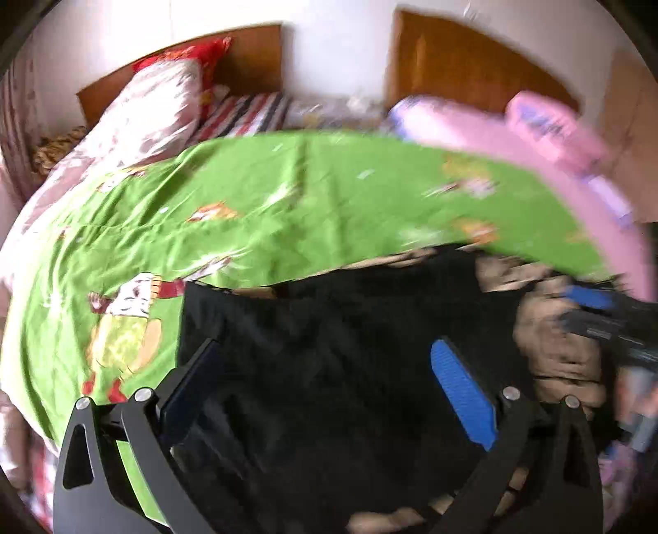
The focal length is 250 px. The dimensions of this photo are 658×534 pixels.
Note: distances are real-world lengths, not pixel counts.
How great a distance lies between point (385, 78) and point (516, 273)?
144.6 centimetres

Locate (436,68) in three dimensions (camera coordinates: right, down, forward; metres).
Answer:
(0.578, -1.088, 0.950)

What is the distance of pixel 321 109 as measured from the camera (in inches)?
41.21

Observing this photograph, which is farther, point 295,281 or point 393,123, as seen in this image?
point 393,123

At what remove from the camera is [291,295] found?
0.185 m

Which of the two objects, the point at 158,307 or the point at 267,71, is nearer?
the point at 158,307

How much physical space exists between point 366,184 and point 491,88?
59.16 inches

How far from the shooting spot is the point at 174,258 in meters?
0.222

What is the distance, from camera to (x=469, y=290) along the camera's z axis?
19.5cm

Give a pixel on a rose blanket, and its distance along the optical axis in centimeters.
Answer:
(473, 129), 82.2 centimeters

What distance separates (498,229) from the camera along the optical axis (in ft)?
0.915

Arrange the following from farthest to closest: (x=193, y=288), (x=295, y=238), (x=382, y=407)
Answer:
(x=295, y=238)
(x=193, y=288)
(x=382, y=407)

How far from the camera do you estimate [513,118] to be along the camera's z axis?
40.10 inches

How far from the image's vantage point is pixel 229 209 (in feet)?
0.885

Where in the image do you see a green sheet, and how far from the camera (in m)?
(287, 197), 0.283 m

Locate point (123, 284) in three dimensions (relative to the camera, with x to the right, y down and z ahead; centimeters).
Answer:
(-21.0, 1.4, 19.8)

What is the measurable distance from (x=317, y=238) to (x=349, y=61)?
4.584ft

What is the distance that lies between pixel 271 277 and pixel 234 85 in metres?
1.424

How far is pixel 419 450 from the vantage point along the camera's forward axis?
126 millimetres
